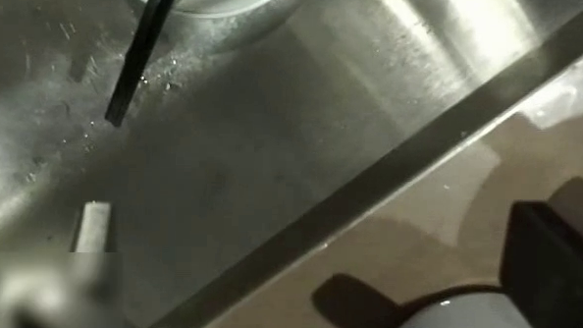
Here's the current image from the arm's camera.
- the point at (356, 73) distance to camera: 401 mm
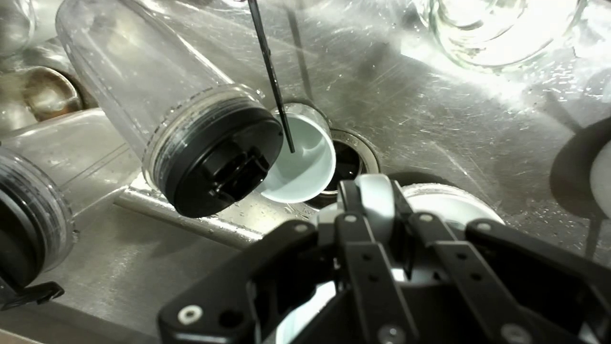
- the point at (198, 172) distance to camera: 217 mm
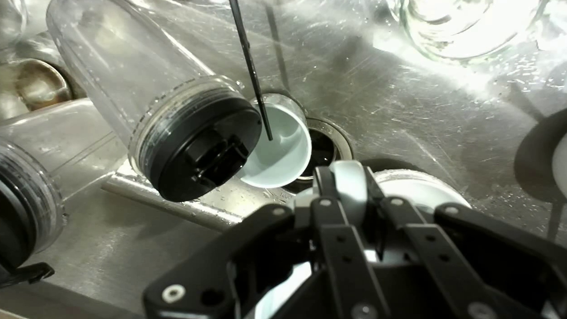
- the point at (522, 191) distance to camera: 378 mm
